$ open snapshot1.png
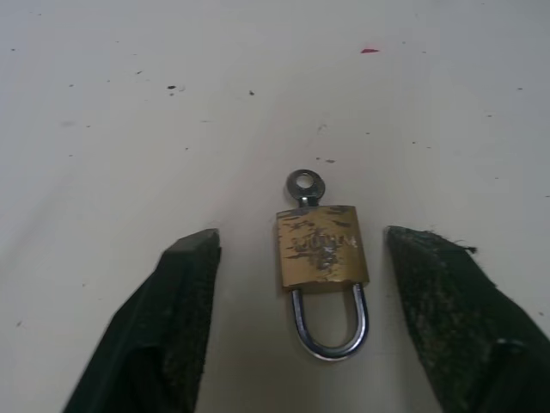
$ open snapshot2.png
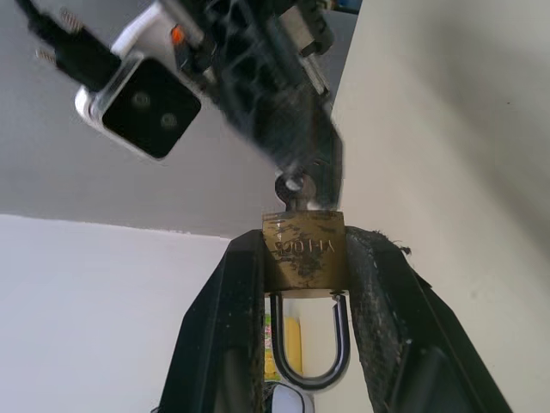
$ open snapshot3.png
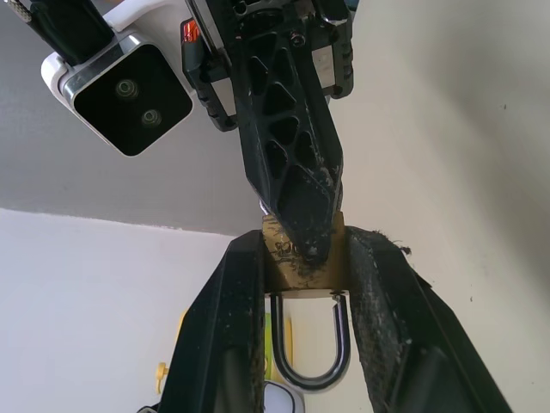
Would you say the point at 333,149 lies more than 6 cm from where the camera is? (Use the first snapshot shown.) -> yep
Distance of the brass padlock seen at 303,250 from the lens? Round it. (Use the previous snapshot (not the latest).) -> 9 cm
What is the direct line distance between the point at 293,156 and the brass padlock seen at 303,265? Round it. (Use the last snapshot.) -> 3 cm
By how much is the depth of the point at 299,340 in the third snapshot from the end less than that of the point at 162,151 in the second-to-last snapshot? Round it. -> 9 cm
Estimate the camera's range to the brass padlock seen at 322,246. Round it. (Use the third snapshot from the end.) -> 9 cm
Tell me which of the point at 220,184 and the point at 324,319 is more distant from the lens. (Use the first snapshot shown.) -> the point at 220,184
